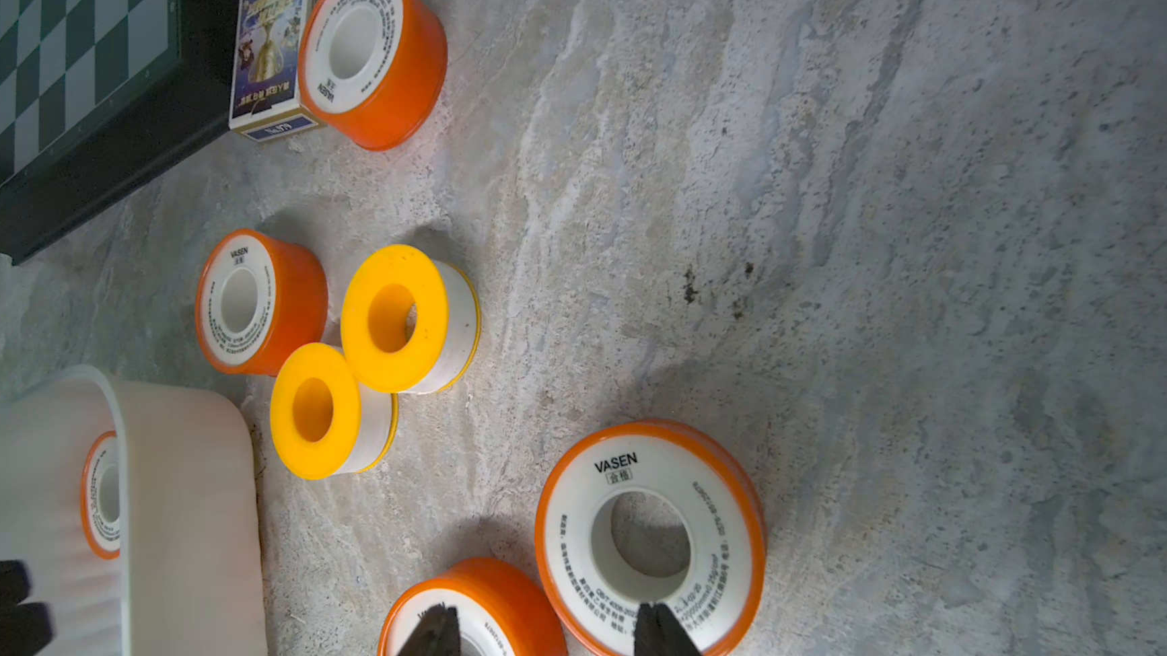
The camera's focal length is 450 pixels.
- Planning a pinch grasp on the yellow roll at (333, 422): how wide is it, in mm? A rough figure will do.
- 59 millimeters
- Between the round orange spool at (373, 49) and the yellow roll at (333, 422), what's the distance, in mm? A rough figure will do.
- 151 millimeters
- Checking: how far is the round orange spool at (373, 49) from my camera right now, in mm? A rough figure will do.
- 197 millimeters
